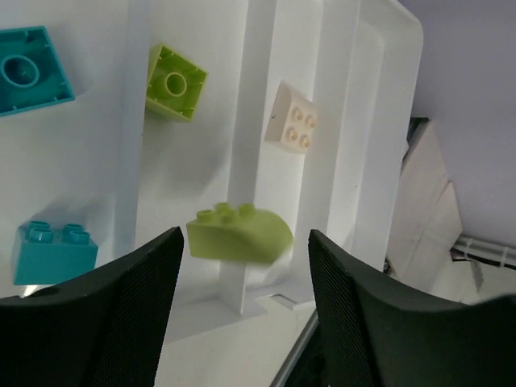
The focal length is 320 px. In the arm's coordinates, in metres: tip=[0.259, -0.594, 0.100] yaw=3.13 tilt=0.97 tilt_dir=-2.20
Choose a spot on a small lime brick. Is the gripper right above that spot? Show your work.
Small lime brick: at (176, 82)
Spot straight below the gripper: (244, 233)
Offset right in the picture ~ -0.006 m
Offset up in the picture ~ 0.077 m
Picture right, in the arm's axes = (cos(yaw), sin(yaw)) = (cos(3.13), sin(3.13)) = (-1.000, 0.012)
Picture up, in the arm's axes = (-sin(yaw), cos(yaw)) = (-0.012, -1.000)
Move = offset right * picture right + offset up * picture up = -0.006 * (-1.000, 0.012) + 0.077 * (-0.012, -1.000) = (0.005, -0.077) m
Goal = tip + move = (0.259, -0.594) + (0.005, -0.077) = (0.264, -0.671) m
Distance to move = sqrt(0.005**2 + (-0.077)**2) = 0.077 m
Lined up (within 0.02 m)? 0.077 >= 0.02, so no
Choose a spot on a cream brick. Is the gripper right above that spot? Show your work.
Cream brick: at (292, 117)
Spot straight below the gripper: (244, 233)
Offset right in the picture ~ 0.089 m
Offset up in the picture ~ 0.064 m
Picture right, in the arm's axes = (cos(yaw), sin(yaw)) = (cos(3.13), sin(3.13)) = (-1.000, 0.012)
Picture up, in the arm's axes = (-sin(yaw), cos(yaw)) = (-0.012, -1.000)
Move = offset right * picture right + offset up * picture up = 0.089 * (-1.000, 0.012) + 0.064 * (-0.012, -1.000) = (-0.090, -0.063) m
Goal = tip + move = (0.259, -0.594) + (-0.090, -0.063) = (0.169, -0.657) m
Distance to move = sqrt((-0.090)**2 + (-0.063)**2) = 0.110 m
Lined up (within 0.02 m)? 0.110 >= 0.02, so no
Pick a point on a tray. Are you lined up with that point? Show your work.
Tray: at (379, 121)
Spot straight below the gripper: (244, 233)
Offset right in the picture ~ 0.230 m
Offset up in the picture ~ 0.071 m
Picture right, in the arm's axes = (cos(yaw), sin(yaw)) = (cos(3.13), sin(3.13)) = (-1.000, 0.012)
Picture up, in the arm's axes = (-sin(yaw), cos(yaw)) = (-0.012, -1.000)
Move = offset right * picture right + offset up * picture up = 0.230 * (-1.000, 0.012) + 0.071 * (-0.012, -1.000) = (-0.231, -0.068) m
Goal = tip + move = (0.259, -0.594) + (-0.231, -0.068) = (0.028, -0.662) m
Distance to move = sqrt((-0.231)**2 + (-0.068)**2) = 0.241 m
Lined up (within 0.02 m)? 0.241 >= 0.02, so no
